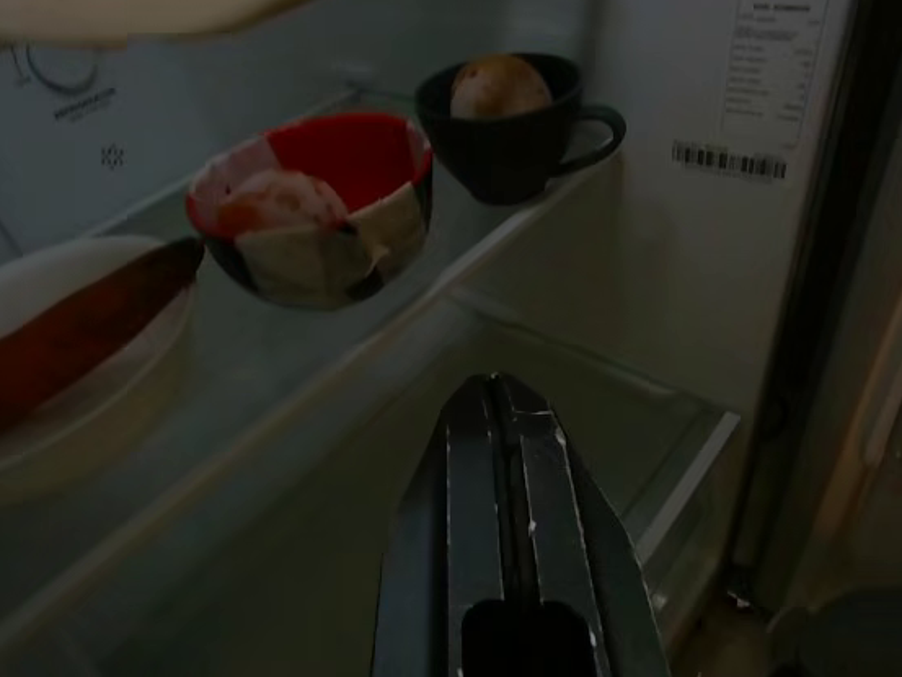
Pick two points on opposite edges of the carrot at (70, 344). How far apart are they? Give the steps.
Actual span ≈ 3.3 cm
Opposite edges: (49, 306), (87, 373)
Span in pixels = sqrt((87 - 49)^2 + (373 - 306)^2) = 77 px
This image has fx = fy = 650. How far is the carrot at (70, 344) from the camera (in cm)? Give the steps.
Distance from the camera = focal length * actual span / span in pixels = 650 * 3.3 / 77 = 27.9 cm
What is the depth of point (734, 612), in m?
0.632
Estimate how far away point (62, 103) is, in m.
0.441
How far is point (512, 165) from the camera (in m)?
0.361
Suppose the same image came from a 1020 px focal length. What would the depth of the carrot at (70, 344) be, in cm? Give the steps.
Distance from the camera = focal length * actual span / span in pixels = 1020 * 3.3 / 77 = 43.7 cm
